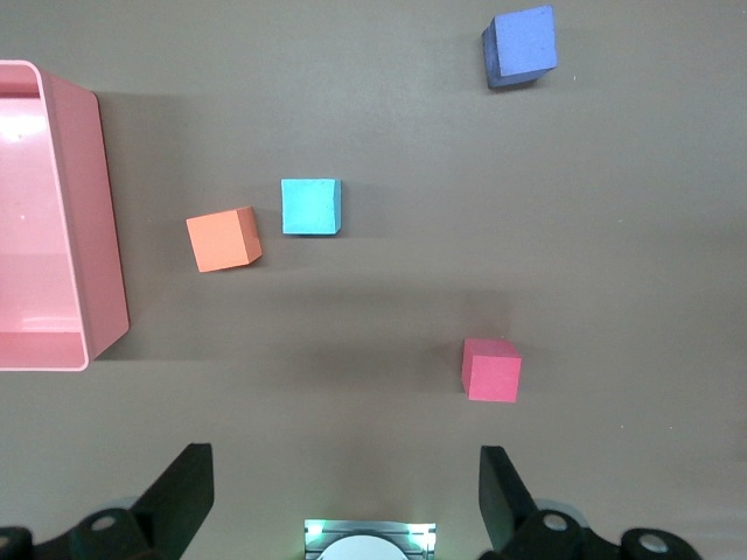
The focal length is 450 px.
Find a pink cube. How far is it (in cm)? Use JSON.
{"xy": [491, 366], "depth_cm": 54.2}
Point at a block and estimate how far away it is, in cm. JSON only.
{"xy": [519, 37], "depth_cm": 45.6}
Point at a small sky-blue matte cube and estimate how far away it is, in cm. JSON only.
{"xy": [312, 210], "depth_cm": 49.8}
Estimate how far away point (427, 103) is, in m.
0.53
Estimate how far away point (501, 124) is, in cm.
53.2
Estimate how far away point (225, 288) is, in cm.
58.6
